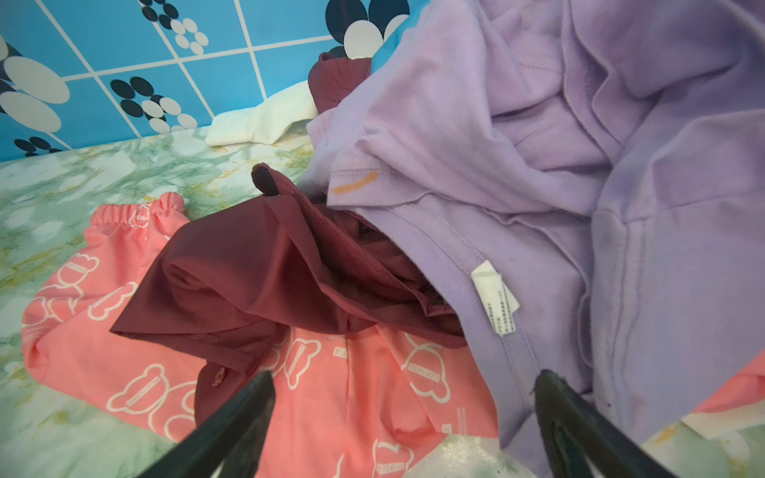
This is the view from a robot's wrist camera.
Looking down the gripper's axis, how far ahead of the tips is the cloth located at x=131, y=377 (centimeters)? Approximately 6.8 centimeters.
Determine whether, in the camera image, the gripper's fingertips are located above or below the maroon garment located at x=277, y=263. In the camera image, the gripper's fingertips are below the maroon garment located at x=277, y=263.
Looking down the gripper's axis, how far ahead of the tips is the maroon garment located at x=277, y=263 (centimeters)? Approximately 6.5 centimeters.
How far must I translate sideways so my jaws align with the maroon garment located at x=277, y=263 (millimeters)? Maybe 68 millimeters to the left.
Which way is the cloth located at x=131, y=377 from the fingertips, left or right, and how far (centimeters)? Looks like 19.4 centimeters to the left.
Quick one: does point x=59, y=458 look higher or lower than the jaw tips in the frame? Point x=59, y=458 is lower in the frame.
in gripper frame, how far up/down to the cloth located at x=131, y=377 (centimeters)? Go 8.6 centimeters down.
